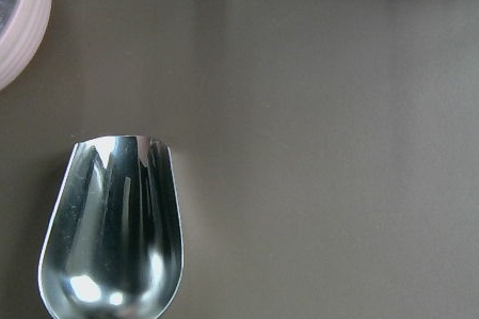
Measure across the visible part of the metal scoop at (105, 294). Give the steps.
True size ≈ 9.1 cm
Edges: (37, 275), (164, 311)
Apparent size = √((164 − 37)² + (311 − 275)²) = 132 px
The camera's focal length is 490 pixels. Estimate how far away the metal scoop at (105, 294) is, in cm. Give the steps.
Distance = focal length × true size / apparent size = 490 × 9.1 / 132 = 33.8 cm
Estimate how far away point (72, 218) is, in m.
0.351
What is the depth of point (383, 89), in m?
0.384
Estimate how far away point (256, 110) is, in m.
0.384
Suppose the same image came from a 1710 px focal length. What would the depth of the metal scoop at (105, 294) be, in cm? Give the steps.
Distance = focal length × true size / apparent size = 1710 × 9.1 / 132 = 117.9 cm
